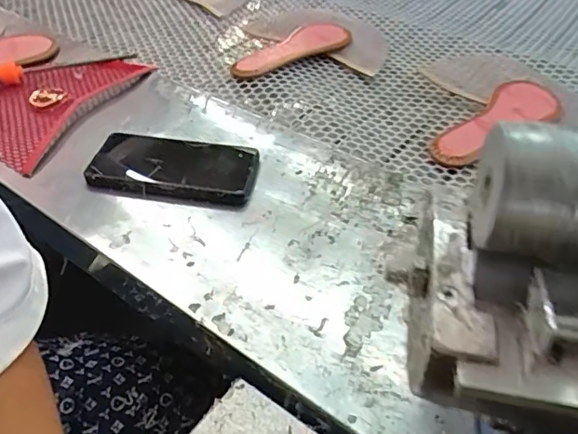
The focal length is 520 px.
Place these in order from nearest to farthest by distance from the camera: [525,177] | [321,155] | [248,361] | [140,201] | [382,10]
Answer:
[525,177] → [248,361] → [140,201] → [321,155] → [382,10]

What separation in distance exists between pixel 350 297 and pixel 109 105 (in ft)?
1.200

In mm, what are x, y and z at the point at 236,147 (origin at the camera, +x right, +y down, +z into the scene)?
(-54, -72, 537)

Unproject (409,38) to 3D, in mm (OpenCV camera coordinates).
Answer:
(192, -285, 839)

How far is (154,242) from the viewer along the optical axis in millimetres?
450

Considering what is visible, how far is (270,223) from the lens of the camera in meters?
0.474

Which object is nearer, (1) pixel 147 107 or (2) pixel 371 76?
(1) pixel 147 107

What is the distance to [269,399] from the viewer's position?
1.167ft

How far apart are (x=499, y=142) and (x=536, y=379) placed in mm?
69

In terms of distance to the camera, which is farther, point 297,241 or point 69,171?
point 69,171

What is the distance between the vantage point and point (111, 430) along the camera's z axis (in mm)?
466

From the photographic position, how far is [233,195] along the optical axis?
49.2cm

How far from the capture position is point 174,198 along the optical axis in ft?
1.620

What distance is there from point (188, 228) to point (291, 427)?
19.9 cm

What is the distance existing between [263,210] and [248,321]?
0.128 meters

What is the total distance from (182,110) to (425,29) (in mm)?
460

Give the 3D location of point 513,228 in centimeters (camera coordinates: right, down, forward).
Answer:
(6.7, 0.3, 15.9)

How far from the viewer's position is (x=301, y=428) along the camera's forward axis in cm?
34.1

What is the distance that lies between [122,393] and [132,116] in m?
0.300

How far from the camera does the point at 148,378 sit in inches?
19.79

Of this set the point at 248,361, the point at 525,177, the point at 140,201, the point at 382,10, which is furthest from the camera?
the point at 382,10

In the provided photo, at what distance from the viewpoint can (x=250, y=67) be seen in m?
0.713

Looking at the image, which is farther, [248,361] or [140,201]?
[140,201]
